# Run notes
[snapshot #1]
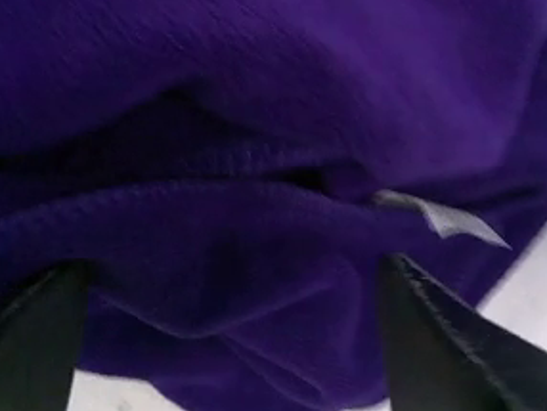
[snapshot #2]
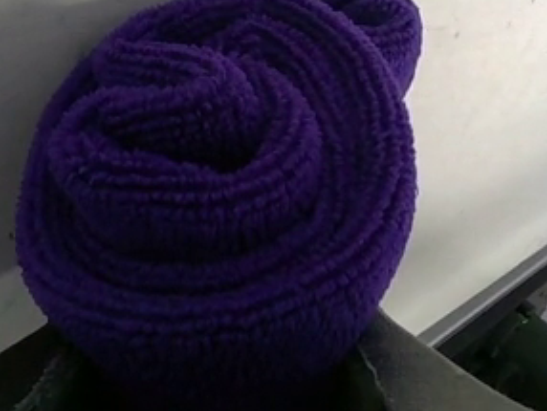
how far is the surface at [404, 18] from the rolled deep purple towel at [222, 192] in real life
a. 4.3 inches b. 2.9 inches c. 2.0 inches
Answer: b
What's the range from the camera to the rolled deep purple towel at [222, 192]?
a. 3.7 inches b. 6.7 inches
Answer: a
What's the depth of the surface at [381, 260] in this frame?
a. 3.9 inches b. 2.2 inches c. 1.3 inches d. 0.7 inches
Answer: a
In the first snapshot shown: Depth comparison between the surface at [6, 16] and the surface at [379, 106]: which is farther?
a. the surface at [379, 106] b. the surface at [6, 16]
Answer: a
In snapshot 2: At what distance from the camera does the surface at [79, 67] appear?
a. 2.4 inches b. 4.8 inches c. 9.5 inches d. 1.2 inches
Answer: b
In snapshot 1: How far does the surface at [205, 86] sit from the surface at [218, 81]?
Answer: 0.1 inches.
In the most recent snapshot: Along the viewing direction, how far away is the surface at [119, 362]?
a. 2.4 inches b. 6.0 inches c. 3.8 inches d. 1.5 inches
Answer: c
